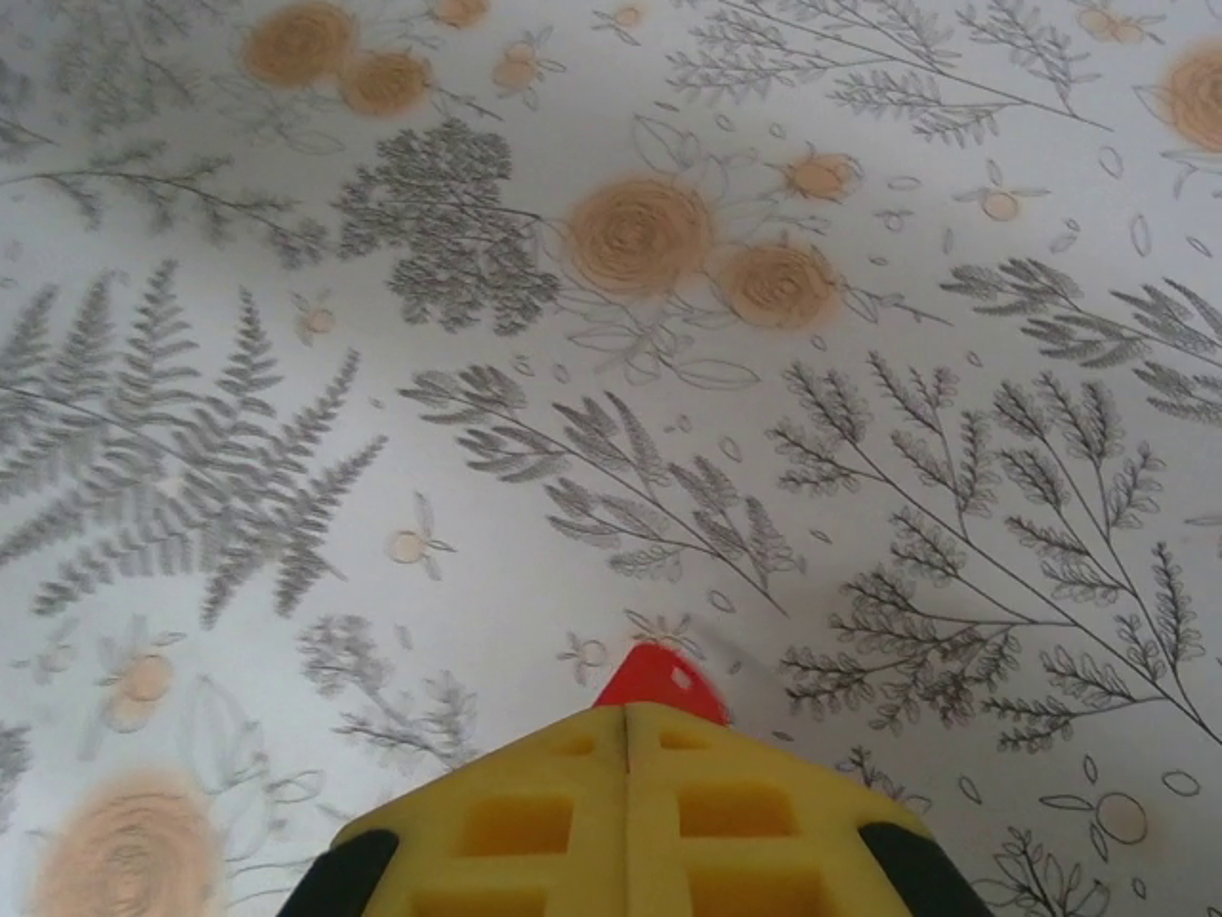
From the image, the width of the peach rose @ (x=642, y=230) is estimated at 4.0 cm.
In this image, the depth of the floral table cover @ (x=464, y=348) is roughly 19.9 cm.
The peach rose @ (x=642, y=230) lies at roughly 20.8 cm from the camera.
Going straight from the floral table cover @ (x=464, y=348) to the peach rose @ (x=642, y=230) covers 5.9 cm.
